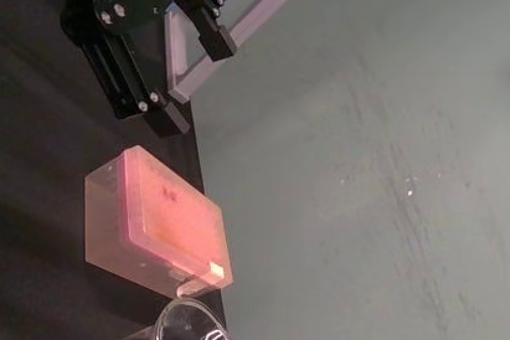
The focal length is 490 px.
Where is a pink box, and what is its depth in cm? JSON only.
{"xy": [154, 230], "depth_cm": 35.0}
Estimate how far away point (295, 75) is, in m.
1.062
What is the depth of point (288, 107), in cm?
103.9
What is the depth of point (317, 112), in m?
1.002
